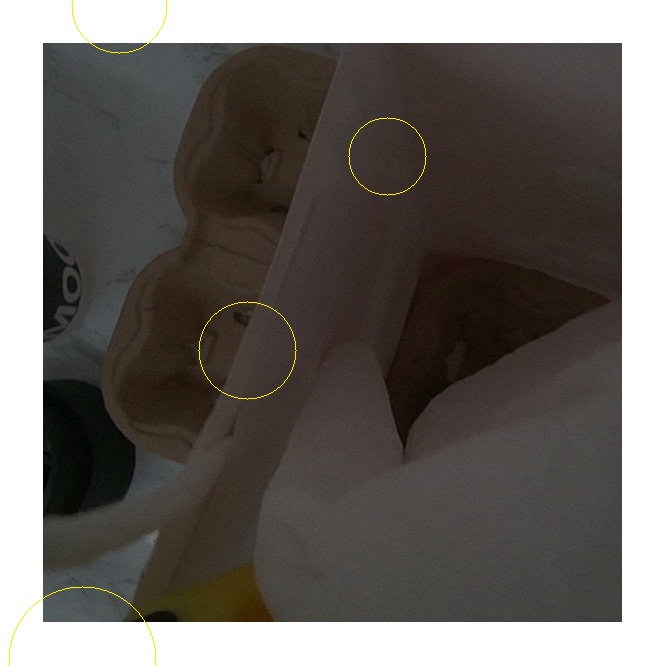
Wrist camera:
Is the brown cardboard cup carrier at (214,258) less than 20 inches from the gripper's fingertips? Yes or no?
yes

